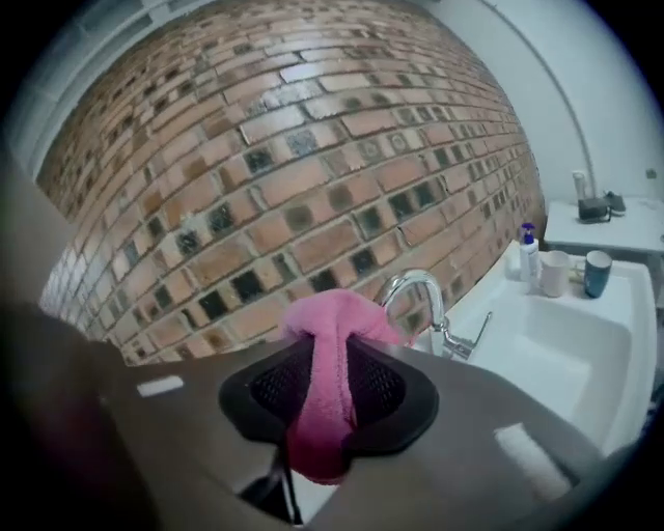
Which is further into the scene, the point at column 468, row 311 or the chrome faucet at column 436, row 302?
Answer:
point at column 468, row 311
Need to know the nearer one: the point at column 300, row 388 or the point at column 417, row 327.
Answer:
point at column 300, row 388
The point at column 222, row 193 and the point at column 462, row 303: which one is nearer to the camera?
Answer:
point at column 222, row 193
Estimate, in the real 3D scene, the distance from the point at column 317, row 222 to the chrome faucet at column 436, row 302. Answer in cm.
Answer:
24.0
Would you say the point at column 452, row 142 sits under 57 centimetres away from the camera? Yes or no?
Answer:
yes
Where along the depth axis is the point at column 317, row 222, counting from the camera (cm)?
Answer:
24.8
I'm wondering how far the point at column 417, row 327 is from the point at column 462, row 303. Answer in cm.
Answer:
15.2
